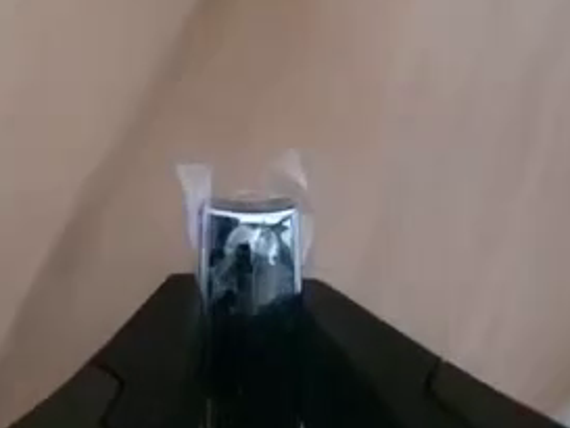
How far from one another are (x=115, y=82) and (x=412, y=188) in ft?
0.214

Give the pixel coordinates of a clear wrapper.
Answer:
[243,222]

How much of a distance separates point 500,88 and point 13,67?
0.107 m

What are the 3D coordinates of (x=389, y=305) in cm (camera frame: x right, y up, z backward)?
(2.0, -1.8, -13.7)

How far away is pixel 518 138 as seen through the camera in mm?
157

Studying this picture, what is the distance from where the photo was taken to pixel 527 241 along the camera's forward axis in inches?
5.92

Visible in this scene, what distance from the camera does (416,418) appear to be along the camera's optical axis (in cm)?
6.5

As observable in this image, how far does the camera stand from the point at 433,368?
76 millimetres

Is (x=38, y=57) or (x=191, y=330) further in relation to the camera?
(x=38, y=57)

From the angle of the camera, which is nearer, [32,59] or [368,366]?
[368,366]

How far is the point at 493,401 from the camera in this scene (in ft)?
0.228

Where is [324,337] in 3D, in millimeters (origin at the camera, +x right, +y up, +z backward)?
(4, -15, -85)

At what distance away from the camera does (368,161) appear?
14.5cm

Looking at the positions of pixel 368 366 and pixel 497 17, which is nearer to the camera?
pixel 368 366

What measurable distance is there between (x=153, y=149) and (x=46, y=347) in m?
0.043

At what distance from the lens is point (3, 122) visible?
12.5cm

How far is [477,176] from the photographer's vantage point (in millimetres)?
151
